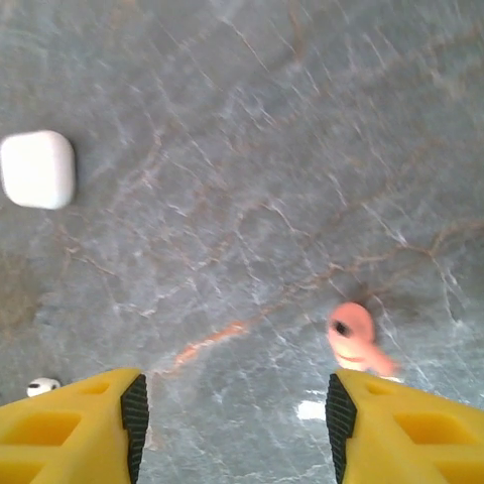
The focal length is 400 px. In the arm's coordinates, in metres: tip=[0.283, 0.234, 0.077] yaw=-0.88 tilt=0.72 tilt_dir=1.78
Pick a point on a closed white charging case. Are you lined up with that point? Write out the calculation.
Closed white charging case: pixel (35, 169)
Spot straight below the gripper: (337, 321)
Error right in the picture ~ -0.174 m
Error up in the picture ~ 0.057 m
Picture right, in the arm's axes = (cos(yaw), sin(yaw)) = (cos(-0.88), sin(-0.88)) = (0.637, -0.771)
Picture up, in the arm's axes = (-sin(yaw), cos(yaw)) = (0.771, 0.637)
Move = error right * picture right + error up * picture up = -0.174 * (0.637, -0.771) + 0.057 * (0.771, 0.637) = (-0.067, 0.170) m
Target = tip + move = (0.283, 0.234) + (-0.067, 0.170) = (0.216, 0.404) m
Distance to move = sqrt((-0.067)**2 + 0.170**2) = 0.183 m
Lined up (within 0.02 m)? 0.183 >= 0.02, so no
